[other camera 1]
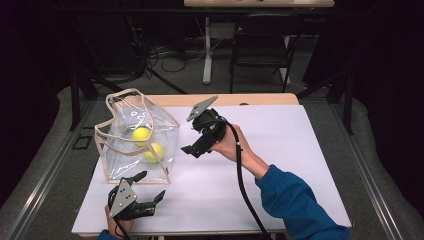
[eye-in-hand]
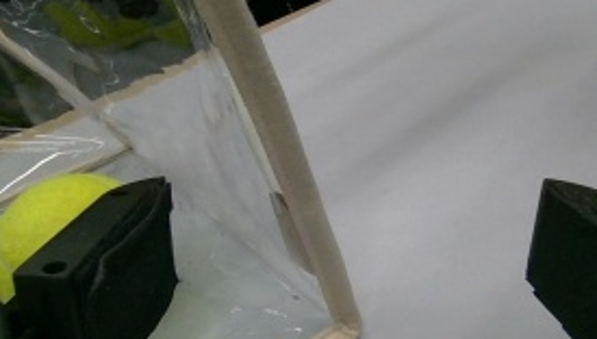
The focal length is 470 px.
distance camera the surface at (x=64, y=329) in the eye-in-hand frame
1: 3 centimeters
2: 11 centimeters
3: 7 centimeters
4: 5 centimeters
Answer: 3
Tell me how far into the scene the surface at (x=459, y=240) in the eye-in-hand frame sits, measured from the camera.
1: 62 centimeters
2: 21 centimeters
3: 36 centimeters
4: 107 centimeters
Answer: 2
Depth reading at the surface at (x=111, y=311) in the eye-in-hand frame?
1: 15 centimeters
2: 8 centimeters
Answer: 2
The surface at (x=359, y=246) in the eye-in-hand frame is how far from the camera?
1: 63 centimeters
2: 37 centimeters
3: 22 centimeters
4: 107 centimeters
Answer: 3
